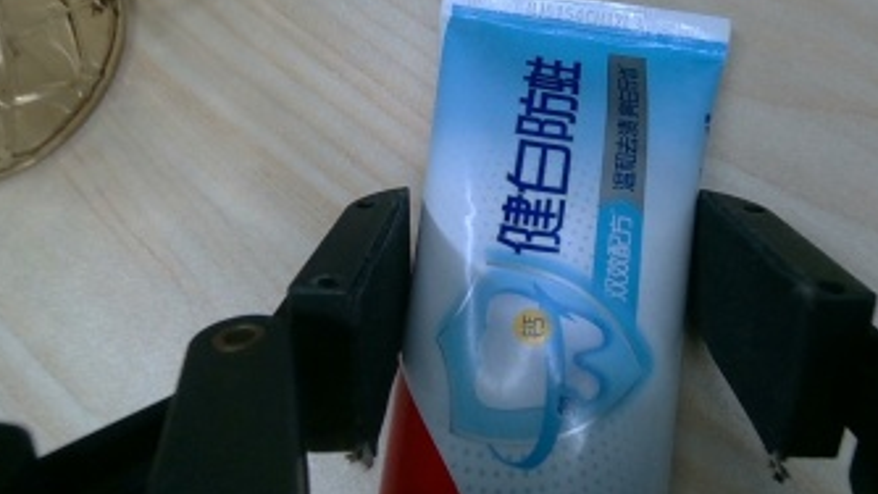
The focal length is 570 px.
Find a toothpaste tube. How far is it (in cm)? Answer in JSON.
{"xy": [558, 256], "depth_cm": 9.3}
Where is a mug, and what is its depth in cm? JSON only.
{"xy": [22, 19], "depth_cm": 10.8}
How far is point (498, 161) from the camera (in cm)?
10.0
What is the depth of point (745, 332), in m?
0.076
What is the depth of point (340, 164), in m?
0.121
